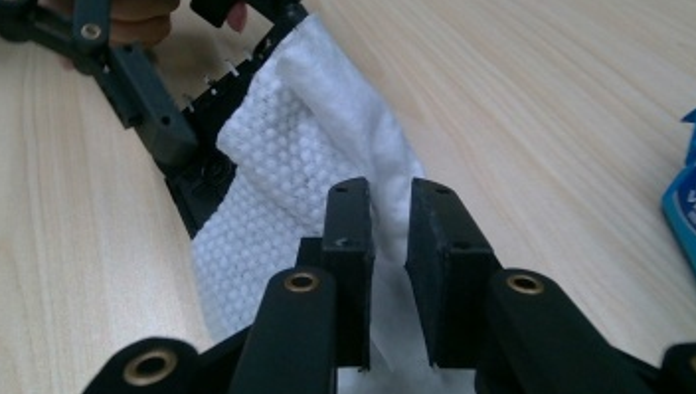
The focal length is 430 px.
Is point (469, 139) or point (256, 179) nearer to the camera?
point (256, 179)

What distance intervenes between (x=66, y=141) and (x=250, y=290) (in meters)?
0.15

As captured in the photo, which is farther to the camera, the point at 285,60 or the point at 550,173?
the point at 550,173

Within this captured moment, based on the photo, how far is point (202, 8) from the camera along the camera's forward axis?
196 mm

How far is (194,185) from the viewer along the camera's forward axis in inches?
6.08

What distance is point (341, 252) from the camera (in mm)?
72

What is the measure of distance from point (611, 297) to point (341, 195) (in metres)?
0.12

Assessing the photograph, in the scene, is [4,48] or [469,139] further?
[4,48]

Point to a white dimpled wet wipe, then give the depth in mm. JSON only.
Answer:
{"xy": [303, 163], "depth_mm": 109}

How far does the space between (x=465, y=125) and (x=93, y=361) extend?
0.18 metres

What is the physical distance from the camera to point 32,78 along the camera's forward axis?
23.9 cm

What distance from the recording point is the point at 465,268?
0.07 meters

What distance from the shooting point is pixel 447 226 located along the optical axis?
80 mm

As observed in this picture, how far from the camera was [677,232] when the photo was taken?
16.0 cm

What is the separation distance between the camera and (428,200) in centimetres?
9.0

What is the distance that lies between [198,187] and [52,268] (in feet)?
0.23

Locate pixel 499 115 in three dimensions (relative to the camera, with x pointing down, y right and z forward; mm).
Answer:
(-40, 74, 209)

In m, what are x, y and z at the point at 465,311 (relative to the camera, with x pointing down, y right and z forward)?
(0.020, 0.020, 0.075)
